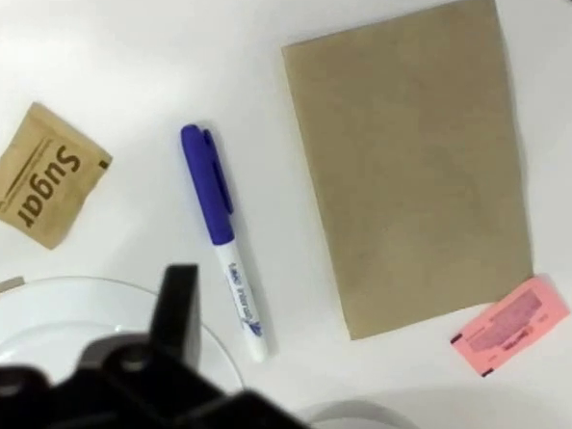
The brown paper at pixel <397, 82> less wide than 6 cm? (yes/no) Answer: No
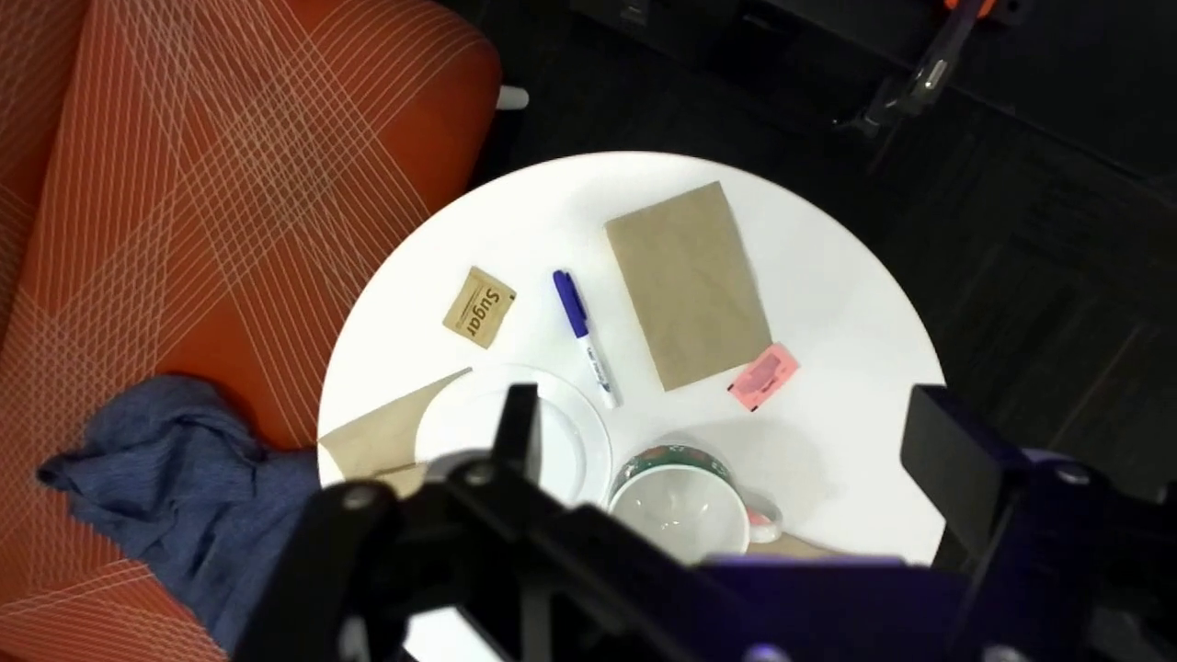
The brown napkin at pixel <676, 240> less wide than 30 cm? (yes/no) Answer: Yes
